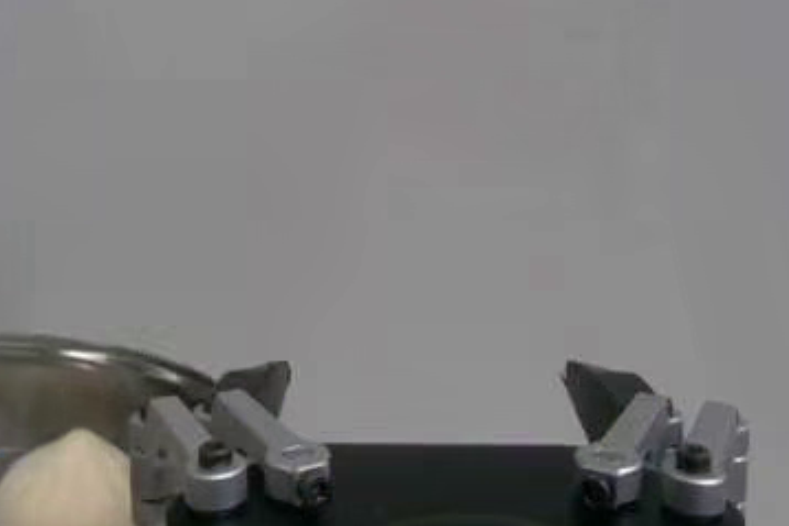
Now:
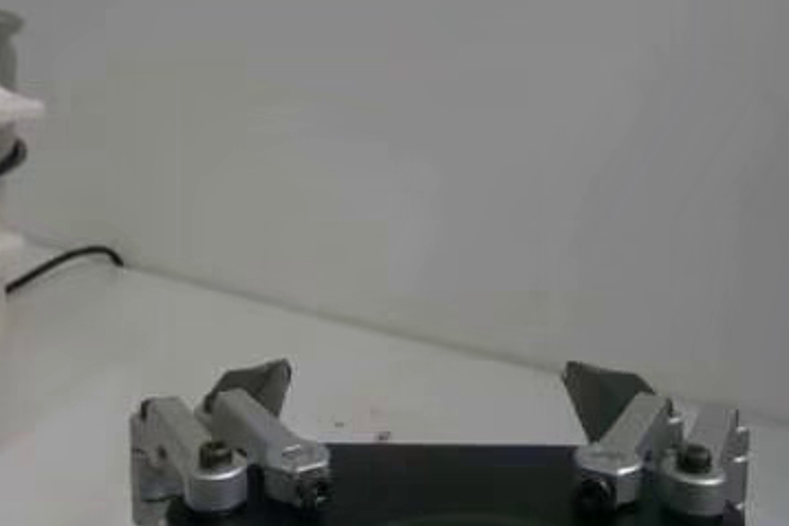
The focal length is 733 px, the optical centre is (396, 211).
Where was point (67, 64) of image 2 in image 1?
[300, 363]
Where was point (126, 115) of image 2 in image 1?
[355, 424]
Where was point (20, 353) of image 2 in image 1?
out of view
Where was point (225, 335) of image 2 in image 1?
out of view
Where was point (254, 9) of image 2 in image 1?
[497, 331]
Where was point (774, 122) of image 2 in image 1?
out of view
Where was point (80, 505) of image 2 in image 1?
out of view
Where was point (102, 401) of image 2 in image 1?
out of view
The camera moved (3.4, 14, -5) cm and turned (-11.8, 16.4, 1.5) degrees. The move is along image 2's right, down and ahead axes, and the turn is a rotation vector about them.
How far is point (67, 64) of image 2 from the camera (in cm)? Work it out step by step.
Match in image 1: (300, 363)
Lens distortion: small
Without the rotation = (300, 363) rotated by (11.8, -16.4, -1.5) degrees = (78, 220)
Shift in y = 220 - 64 = 156 px
Pixels from centre = 220 - 211 = 9 px
Depth = (focal length * move down - pixels from centre * move ahead) / shift = (733 * 14 - 9 * (-5)) / 156 = (10262 - (-45)) / 156 = 10307 / 156 = 66.1 cm
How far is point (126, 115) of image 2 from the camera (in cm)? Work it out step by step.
Match in image 1: (355, 424)
Lens distortion: small
Without the rotation = (355, 424) rotated by (11.8, -16.4, -1.5) degrees = (144, 278)
Shift in y = 278 - 115 = 163 px
Pixels from centre = 278 - 211 = 67 px
Depth = (focal length * move down - pixels from centre * move ahead) / shift = (733 * 14 - 67 * (-5)) / 163 = (10262 - (-335)) / 163 = 10597 / 163 = 65.0 cm
